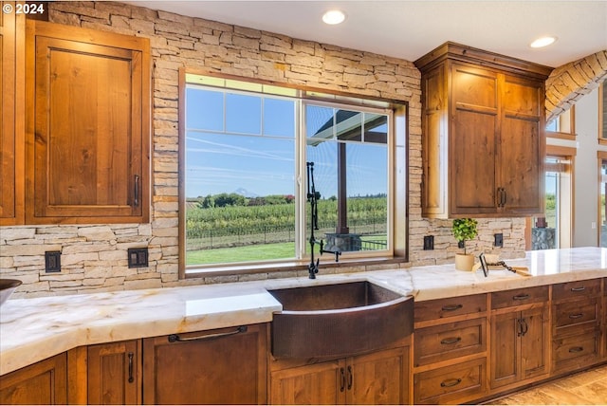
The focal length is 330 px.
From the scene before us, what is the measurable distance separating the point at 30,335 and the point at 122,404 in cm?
49

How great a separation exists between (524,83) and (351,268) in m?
2.21

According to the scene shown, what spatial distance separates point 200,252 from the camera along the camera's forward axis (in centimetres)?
236

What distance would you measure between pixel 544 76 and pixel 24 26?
3714 millimetres

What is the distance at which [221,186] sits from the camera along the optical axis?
241cm

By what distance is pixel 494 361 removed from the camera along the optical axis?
226 cm

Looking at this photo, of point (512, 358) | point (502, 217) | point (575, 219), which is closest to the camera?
point (512, 358)

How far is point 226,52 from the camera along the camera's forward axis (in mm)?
2238

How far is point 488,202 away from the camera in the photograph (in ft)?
8.77

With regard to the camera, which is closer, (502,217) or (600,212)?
(502,217)

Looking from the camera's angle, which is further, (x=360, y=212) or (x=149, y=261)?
(x=360, y=212)

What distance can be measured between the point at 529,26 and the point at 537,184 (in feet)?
4.32

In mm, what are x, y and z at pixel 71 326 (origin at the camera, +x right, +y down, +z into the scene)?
(-998, 533, 1403)

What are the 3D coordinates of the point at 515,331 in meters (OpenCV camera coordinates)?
(1.52, 0.92, 2.33)

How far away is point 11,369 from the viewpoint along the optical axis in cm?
119

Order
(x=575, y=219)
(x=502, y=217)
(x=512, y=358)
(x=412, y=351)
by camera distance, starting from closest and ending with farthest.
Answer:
(x=412, y=351), (x=512, y=358), (x=502, y=217), (x=575, y=219)

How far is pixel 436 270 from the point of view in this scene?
260cm

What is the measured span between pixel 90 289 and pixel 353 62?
7.96 ft

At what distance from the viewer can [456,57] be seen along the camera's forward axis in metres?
2.53

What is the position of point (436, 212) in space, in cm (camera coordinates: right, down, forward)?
(108, 7, 264)

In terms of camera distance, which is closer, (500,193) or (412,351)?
(412,351)

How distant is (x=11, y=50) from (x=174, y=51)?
0.86m

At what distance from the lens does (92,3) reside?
194 centimetres
